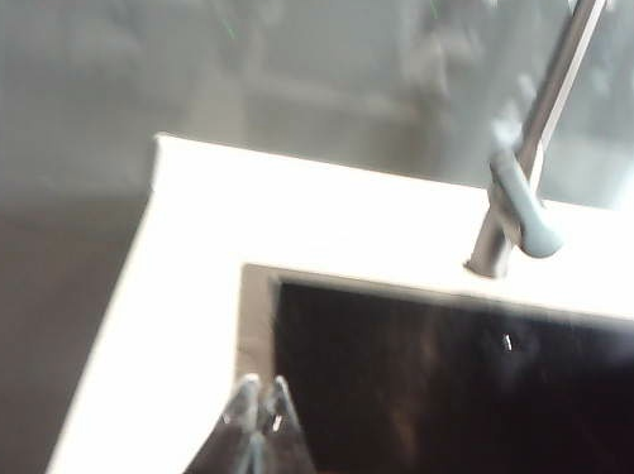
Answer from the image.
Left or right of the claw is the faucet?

right

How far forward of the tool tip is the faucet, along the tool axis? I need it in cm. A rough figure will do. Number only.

35

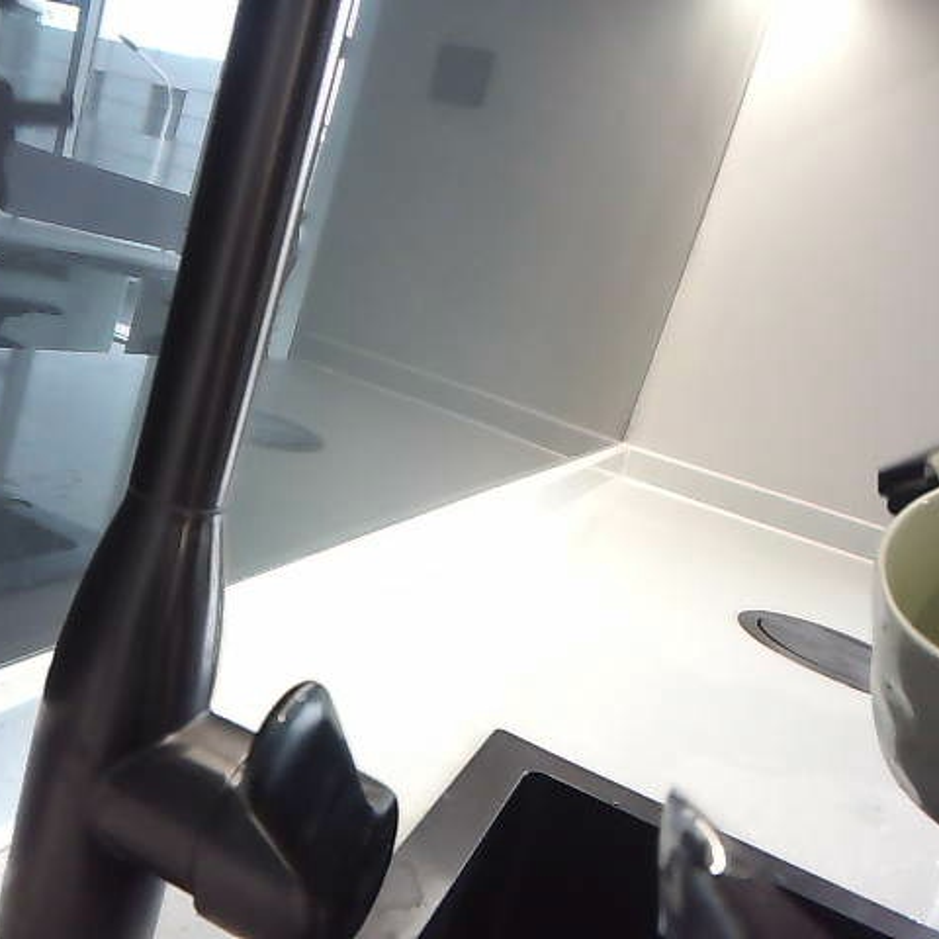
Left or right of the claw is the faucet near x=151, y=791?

left

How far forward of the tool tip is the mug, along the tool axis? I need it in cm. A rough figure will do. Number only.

14

